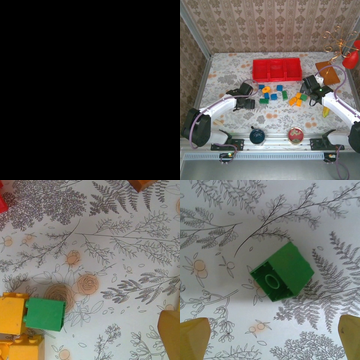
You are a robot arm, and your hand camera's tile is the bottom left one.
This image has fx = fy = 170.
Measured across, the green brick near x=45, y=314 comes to 1.6 in.
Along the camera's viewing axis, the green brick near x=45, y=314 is 7.3 in out.
